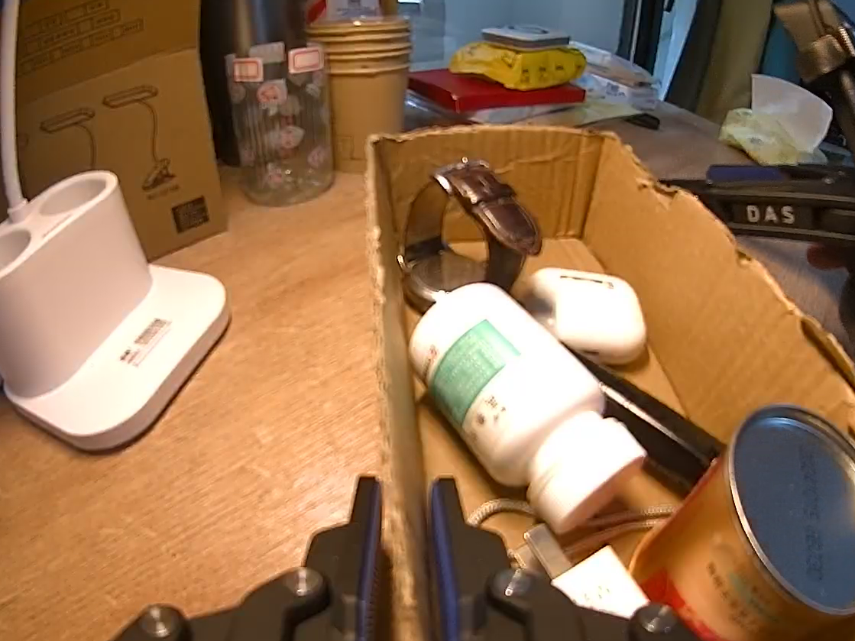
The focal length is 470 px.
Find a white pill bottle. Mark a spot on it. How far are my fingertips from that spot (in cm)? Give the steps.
Where the fingertips would meet: pixel (398, 496), depth ≈ 13.1 cm
White pill bottle: pixel (524, 404), depth ≈ 12.2 cm
Ahead = object depth - fingertip depth = 12.2 - 13.1 = -0.9 cm
Right of the fingertips ≈ 3.4 cm
Down from the fingertips ≈ -2.7 cm
Distance = √(ahead² + right² + down²) = √((-0.9)² + 3.4² + (-2.7)²) = 4.4 cm
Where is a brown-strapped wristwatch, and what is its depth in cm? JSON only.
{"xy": [435, 270], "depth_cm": 20.4}
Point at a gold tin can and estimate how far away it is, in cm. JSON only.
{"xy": [778, 545], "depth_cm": 6.5}
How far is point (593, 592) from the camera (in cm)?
9.1
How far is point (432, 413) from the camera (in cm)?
16.9
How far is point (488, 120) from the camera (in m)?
0.38
